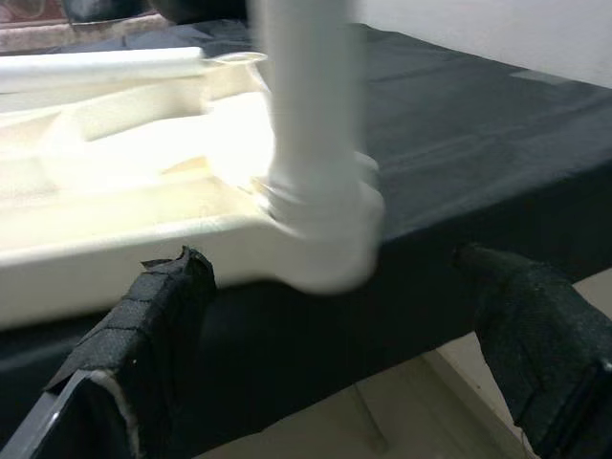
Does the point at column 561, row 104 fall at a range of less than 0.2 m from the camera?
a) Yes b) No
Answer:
b) No
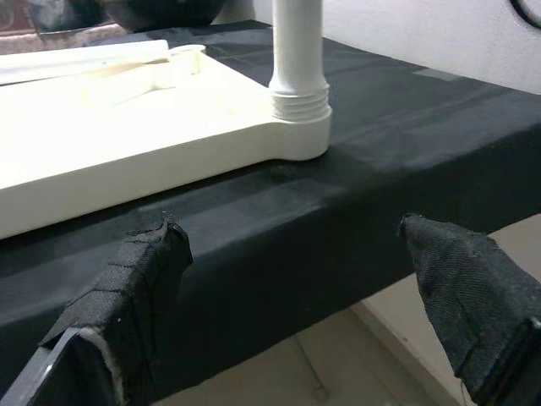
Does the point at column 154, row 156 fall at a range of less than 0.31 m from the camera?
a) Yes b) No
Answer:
a) Yes
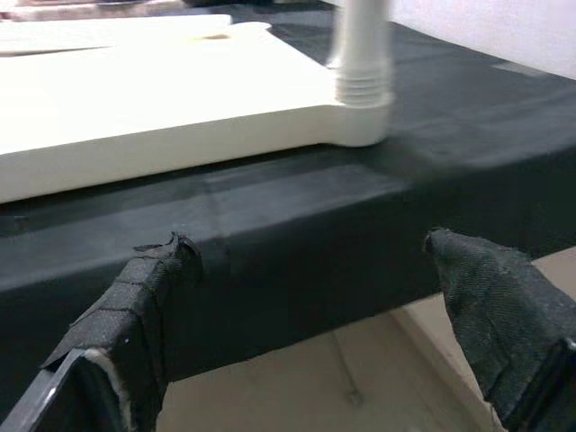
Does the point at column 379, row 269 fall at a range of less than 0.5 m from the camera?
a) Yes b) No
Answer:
a) Yes
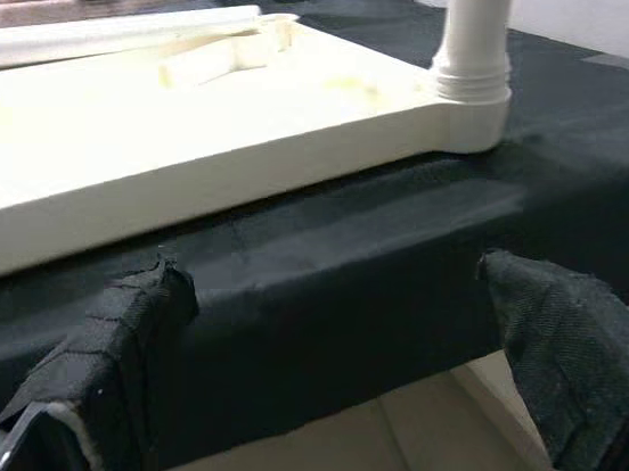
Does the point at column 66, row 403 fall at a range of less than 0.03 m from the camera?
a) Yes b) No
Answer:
b) No
